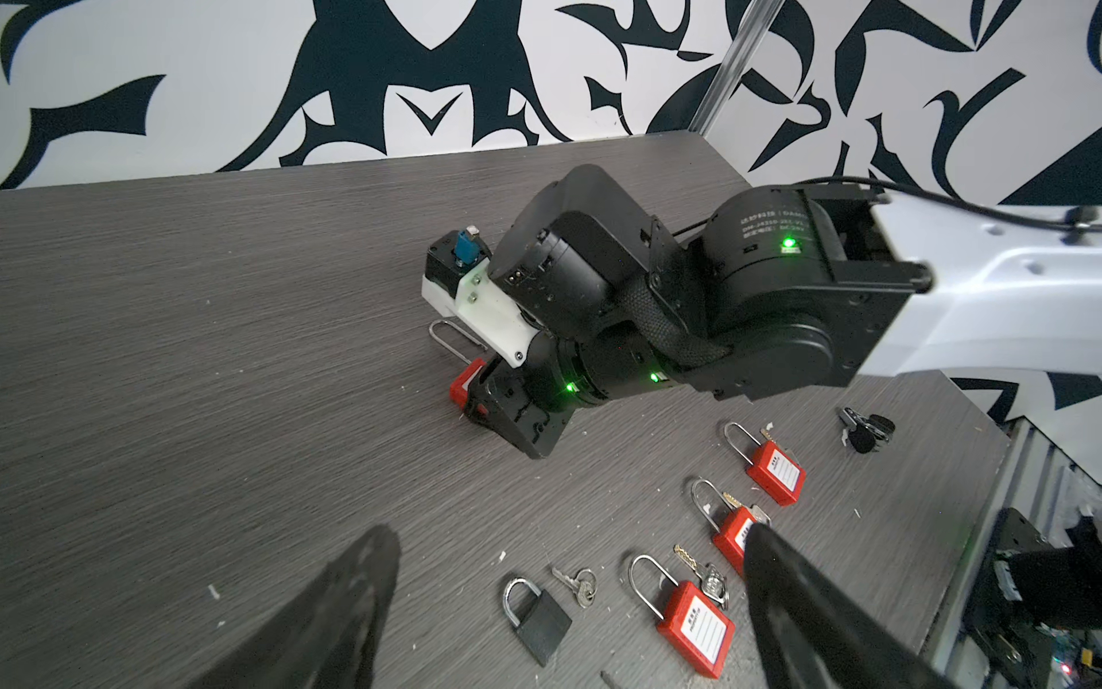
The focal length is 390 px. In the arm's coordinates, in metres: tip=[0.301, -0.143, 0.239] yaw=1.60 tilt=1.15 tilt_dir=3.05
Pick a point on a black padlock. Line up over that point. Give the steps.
Black padlock: at (541, 630)
Spot straight below the gripper: (474, 618)
Offset right in the image ≈ 0.046 m
Offset up in the image ≈ -0.006 m
Image right, in the arm's axes = (cos(yaw), sin(yaw)) = (cos(1.60), sin(1.60)) = (-0.029, 1.000)
Image up, in the arm's axes = (-sin(yaw), cos(yaw)) = (-1.000, -0.029)
Move = offset right · image right + offset up · image up = 0.046 · (-0.029, 1.000) + (-0.006) · (-1.000, -0.029) = (0.005, 0.046) m
New position = tip + move = (0.301, -0.143) + (0.005, 0.046) = (0.306, -0.097) m
Distance to move = √(0.005² + 0.046²) = 0.046 m
Lined up to begin with (within 0.02 m)? 0.046 ≥ 0.02, so no
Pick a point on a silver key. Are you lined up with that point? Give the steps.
Silver key: at (583, 582)
Spot straight below the gripper: (474, 618)
Offset right in the image ≈ 0.081 m
Offset up in the image ≈ 0.022 m
Image right, in the arm's axes = (cos(yaw), sin(yaw)) = (cos(1.60), sin(1.60)) = (-0.029, 1.000)
Image up, in the arm's axes = (-sin(yaw), cos(yaw)) = (-1.000, -0.029)
Move = offset right · image right + offset up · image up = 0.081 · (-0.029, 1.000) + 0.022 · (-1.000, -0.029) = (-0.024, 0.080) m
New position = tip + move = (0.301, -0.143) + (-0.024, 0.080) = (0.277, -0.063) m
Distance to move = √((-0.024)² + 0.080²) = 0.084 m
Lined up (within 0.02 m)? 0.084 ≥ 0.02, so no
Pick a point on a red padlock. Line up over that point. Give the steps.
Red padlock: at (694, 625)
Spot straight below the gripper: (474, 618)
Offset right in the image ≈ 0.161 m
Offset up in the image ≈ -0.004 m
Image right, in the arm's axes = (cos(yaw), sin(yaw)) = (cos(1.60), sin(1.60)) = (-0.029, 1.000)
Image up, in the arm's axes = (-sin(yaw), cos(yaw)) = (-1.000, -0.029)
Move = offset right · image right + offset up · image up = 0.161 · (-0.029, 1.000) + (-0.004) · (-1.000, -0.029) = (-0.001, 0.161) m
New position = tip + move = (0.301, -0.143) + (-0.001, 0.161) = (0.300, 0.018) m
Distance to move = √((-0.001)² + 0.161²) = 0.161 m
Lined up to begin with (within 0.02 m)? 0.161 ≥ 0.02, so no
